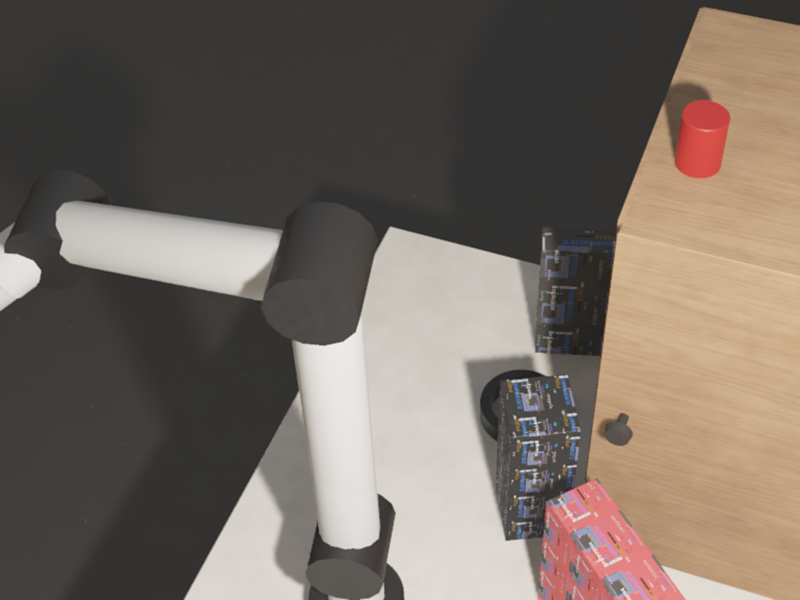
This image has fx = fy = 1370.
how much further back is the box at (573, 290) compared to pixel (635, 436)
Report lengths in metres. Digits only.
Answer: 0.27
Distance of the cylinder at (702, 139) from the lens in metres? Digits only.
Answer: 1.18
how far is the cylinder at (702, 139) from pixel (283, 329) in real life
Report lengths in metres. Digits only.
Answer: 0.40
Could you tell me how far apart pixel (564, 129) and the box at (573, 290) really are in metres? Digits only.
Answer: 1.55
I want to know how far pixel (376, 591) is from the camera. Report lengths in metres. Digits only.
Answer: 1.36
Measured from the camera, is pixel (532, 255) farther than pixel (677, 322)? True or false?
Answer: true
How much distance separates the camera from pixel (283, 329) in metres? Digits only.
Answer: 1.08
